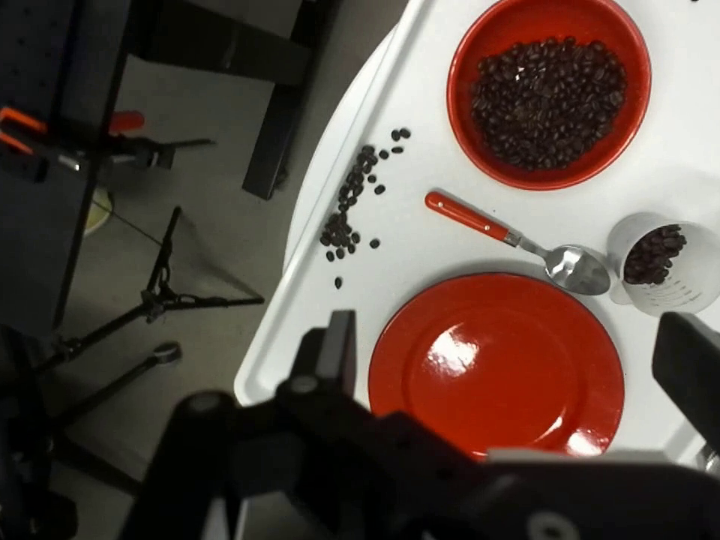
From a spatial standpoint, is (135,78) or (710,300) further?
(135,78)

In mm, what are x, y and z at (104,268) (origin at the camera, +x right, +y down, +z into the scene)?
(-696, -3, 1561)

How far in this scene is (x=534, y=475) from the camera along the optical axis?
9.0cm

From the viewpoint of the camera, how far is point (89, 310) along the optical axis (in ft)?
5.274

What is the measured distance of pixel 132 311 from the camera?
4.086ft

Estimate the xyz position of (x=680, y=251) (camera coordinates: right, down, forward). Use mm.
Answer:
(297, -17, 491)

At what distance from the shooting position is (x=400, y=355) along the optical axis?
1.936 feet

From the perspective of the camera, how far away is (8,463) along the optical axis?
1.102m

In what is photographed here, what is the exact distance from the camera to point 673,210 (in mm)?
500

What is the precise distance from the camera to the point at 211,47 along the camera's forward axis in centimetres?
80.2

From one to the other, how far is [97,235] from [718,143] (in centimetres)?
147.5

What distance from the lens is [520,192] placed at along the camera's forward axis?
20.78 inches

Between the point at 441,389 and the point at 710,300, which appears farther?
the point at 441,389

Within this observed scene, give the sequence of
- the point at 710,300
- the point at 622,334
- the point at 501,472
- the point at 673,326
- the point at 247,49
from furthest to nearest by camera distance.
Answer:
the point at 247,49 → the point at 622,334 → the point at 710,300 → the point at 673,326 → the point at 501,472

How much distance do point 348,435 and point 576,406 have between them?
1.779 ft

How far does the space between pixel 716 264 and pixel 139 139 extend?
0.556 meters

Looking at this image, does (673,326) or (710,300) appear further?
(710,300)

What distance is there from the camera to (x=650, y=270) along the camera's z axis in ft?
1.630

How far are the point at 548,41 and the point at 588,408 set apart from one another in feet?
1.197

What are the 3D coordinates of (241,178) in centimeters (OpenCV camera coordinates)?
(-29.9, -23.3, 141.7)

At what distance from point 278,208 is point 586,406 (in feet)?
3.351

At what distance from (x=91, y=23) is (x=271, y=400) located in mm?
484

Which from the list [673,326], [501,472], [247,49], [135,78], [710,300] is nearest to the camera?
[501,472]
